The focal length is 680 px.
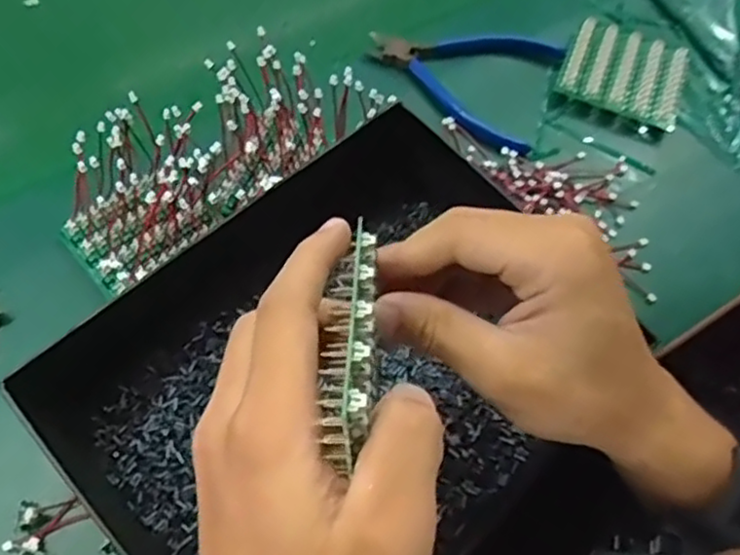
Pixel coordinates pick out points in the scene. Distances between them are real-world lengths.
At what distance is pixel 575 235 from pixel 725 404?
0.627 m

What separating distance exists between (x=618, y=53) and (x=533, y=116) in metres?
0.088

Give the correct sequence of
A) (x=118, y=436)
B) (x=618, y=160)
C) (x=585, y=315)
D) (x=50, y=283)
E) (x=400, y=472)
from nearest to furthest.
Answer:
1. (x=400, y=472)
2. (x=585, y=315)
3. (x=118, y=436)
4. (x=50, y=283)
5. (x=618, y=160)

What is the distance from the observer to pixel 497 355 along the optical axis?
239mm

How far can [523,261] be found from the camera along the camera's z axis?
229mm

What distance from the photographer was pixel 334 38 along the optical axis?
80.9cm

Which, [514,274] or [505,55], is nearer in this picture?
[514,274]

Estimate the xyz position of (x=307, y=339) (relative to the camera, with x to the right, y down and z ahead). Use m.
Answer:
(-0.018, 0.018, 0.202)

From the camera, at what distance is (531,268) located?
0.748ft

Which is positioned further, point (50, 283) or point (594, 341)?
point (50, 283)

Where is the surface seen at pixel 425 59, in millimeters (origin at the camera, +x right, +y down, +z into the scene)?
(41, -159, 493)

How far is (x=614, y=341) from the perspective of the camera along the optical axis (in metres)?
0.231

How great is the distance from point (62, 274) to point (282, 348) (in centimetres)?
28.1

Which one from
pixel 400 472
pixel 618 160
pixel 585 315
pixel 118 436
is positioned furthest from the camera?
pixel 618 160

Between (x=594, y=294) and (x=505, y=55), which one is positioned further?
(x=505, y=55)

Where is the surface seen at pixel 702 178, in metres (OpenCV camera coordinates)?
(0.236, -0.070, 0.474)

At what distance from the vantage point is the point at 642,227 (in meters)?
0.448

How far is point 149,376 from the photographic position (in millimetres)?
347

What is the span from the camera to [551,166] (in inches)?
18.20

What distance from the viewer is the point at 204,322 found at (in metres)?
0.355

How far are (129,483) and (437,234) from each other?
0.202 m

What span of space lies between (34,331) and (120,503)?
0.422 ft

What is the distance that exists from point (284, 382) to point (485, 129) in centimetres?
32.3
